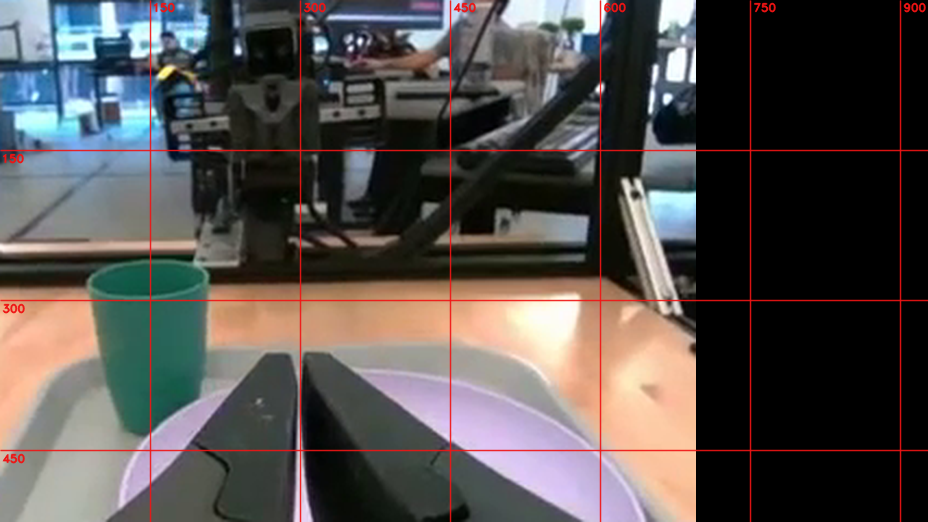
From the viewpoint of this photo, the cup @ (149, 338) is 429 millimeters away.
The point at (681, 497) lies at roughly 430 millimeters from the camera.
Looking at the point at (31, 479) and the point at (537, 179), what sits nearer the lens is the point at (31, 479).
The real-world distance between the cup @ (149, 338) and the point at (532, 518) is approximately 395 millimeters.
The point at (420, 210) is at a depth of 1133 millimeters.
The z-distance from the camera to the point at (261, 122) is 553 millimeters.
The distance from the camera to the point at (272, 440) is 75 millimeters.
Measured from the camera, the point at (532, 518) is 62 millimeters away.
